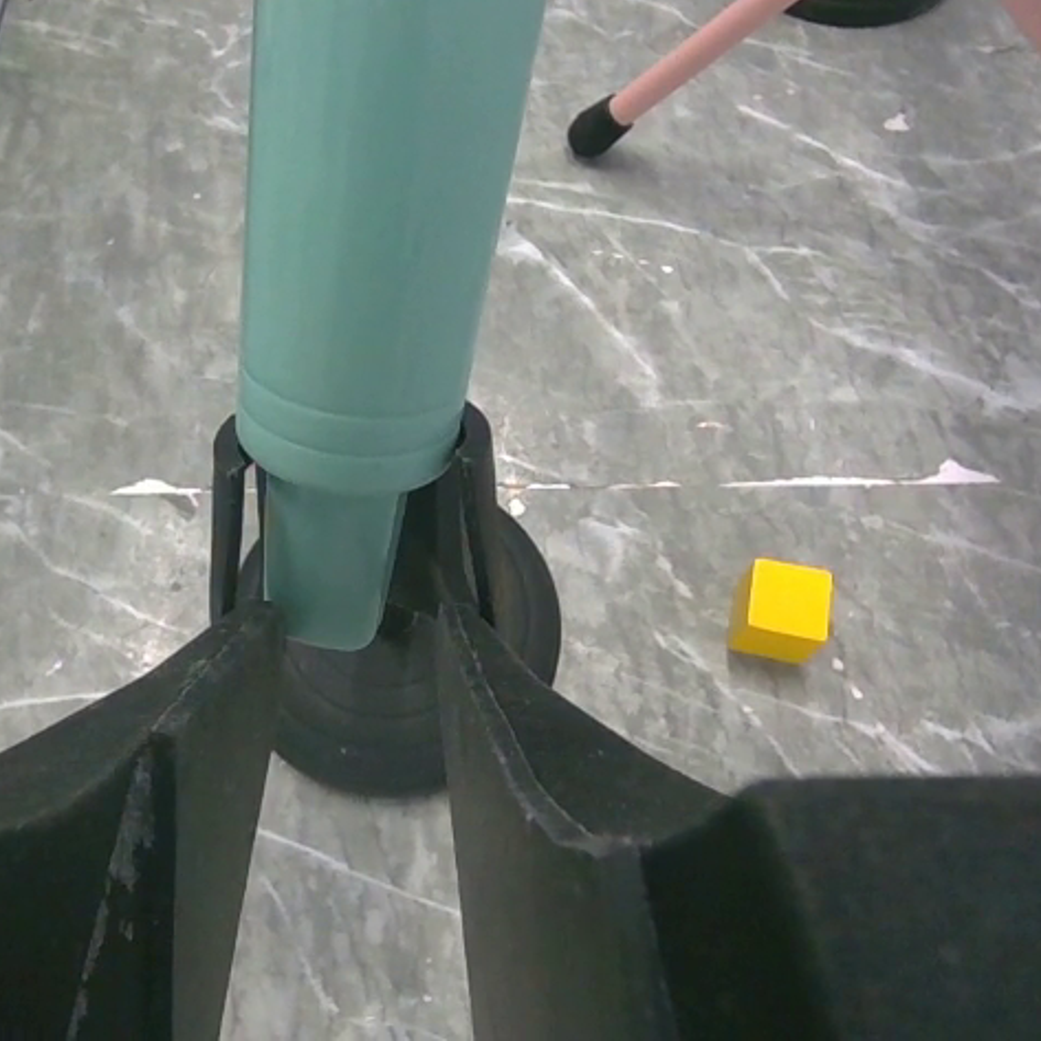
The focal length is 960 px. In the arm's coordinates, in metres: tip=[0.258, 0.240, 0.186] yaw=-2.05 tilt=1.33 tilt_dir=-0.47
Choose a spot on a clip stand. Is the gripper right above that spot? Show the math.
Clip stand: at (357, 722)
Going straight down, the gripper lands at: (348, 629)
Gap right in the image ≈ -0.012 m
Gap up in the image ≈ 0.025 m, ignoring height (the point only appears below the landing spot because of the viewpoint)
Image right, in the arm's axes = (cos(yaw), sin(yaw)) = (cos(-2.05), sin(-2.05)) = (-0.461, -0.887)
Image up, in the arm's axes = (-sin(yaw), cos(yaw)) = (0.887, -0.461)
Move = gap right · image right + gap up · image up = -0.012 · (-0.461, -0.887) + 0.025 · (0.887, -0.461) = (0.028, -0.001) m
New position = tip + move = (0.258, 0.240) + (0.028, -0.001) = (0.286, 0.239) m
Length of the move = √(0.028² + (-0.001)²) = 0.028 m
Lined up (within 0.02 m)? 0.028 ≥ 0.02, so no
